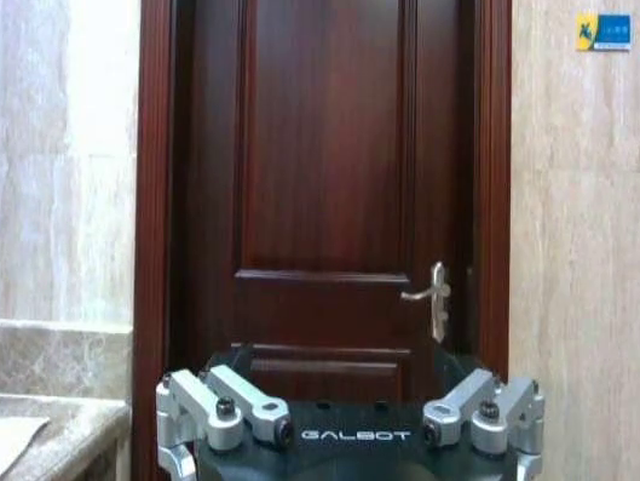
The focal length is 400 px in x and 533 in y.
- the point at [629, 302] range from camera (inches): 34.8
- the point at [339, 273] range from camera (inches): 38.6
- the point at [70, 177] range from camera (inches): 35.4
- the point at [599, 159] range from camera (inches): 34.6
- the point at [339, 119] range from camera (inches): 38.6
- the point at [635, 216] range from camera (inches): 34.7
